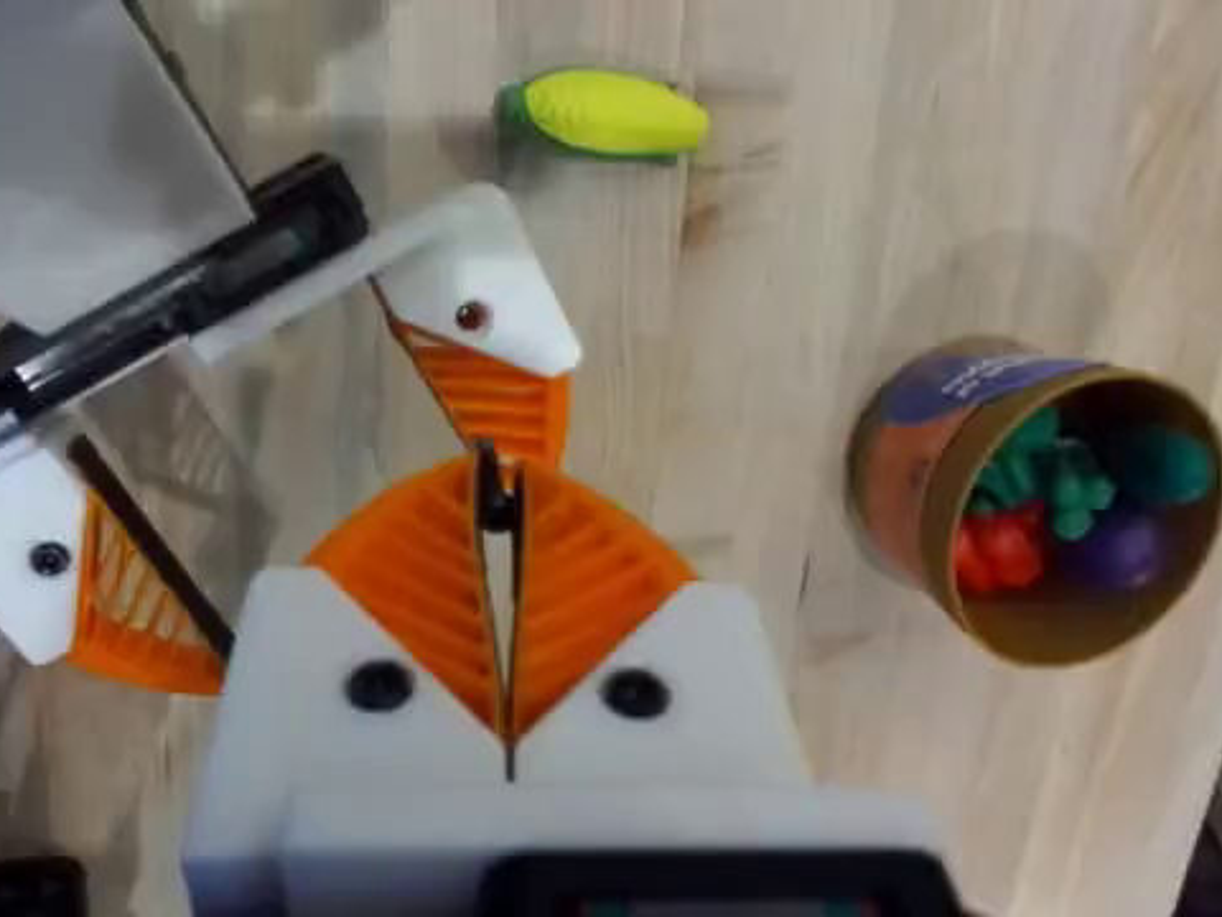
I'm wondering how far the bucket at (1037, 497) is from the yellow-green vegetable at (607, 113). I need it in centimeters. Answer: Just about 26.5cm.
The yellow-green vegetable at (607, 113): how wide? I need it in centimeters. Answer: 3.7cm wide.
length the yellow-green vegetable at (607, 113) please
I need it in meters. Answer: Around 0.092m long.
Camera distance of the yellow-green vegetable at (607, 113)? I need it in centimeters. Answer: 38.7cm, roughly.
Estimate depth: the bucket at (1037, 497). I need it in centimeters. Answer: Somewhere near 43.1cm.
